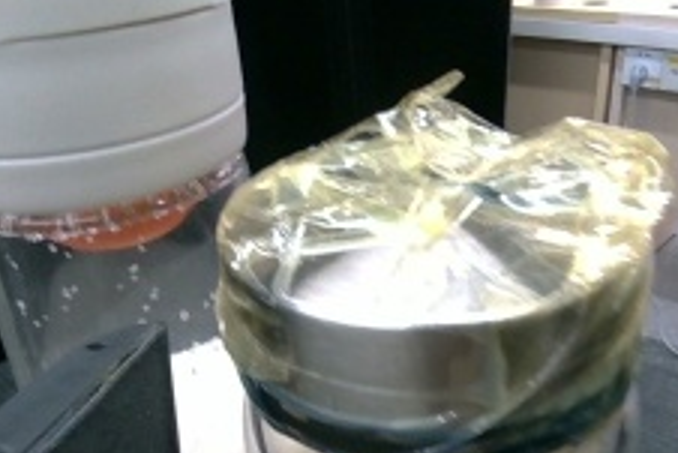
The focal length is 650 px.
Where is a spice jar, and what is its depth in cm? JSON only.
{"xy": [439, 256], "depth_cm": 7.0}
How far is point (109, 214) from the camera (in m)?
0.11
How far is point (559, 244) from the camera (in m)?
0.07
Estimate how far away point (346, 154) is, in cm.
8.4
